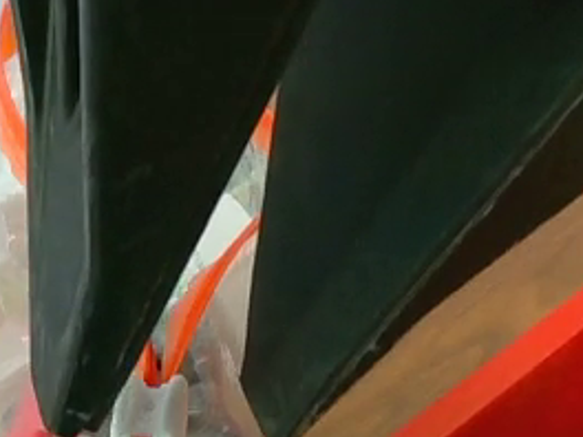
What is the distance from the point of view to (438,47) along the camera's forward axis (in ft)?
0.35

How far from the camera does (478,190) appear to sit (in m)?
0.10

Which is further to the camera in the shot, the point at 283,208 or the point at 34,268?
the point at 283,208

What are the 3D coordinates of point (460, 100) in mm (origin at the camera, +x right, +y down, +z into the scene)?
(19, -13, 104)

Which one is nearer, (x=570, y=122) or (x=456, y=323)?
(x=570, y=122)

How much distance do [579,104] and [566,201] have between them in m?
0.01

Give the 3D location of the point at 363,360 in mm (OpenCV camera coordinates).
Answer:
(9, 19, 113)

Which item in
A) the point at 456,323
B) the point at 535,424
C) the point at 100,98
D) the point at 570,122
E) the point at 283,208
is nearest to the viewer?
the point at 100,98

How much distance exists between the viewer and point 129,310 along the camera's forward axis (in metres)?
0.09

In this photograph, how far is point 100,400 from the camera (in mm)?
99

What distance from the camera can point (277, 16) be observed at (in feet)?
0.25

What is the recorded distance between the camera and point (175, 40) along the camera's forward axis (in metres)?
0.07

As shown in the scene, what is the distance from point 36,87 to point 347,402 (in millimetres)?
300

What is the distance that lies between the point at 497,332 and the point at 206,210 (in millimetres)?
343

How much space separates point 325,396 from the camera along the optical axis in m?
0.11

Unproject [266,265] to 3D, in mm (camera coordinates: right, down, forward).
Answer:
(-4, 7, 126)

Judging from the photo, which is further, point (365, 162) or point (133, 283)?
point (365, 162)

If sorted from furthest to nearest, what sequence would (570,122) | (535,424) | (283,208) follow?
(535,424) → (283,208) → (570,122)

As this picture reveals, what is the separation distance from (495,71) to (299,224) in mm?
34

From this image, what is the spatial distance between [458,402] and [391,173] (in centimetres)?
17.8

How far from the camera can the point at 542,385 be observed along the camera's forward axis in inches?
11.27

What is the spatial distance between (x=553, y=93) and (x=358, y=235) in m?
0.03

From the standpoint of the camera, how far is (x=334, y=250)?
11.6 cm
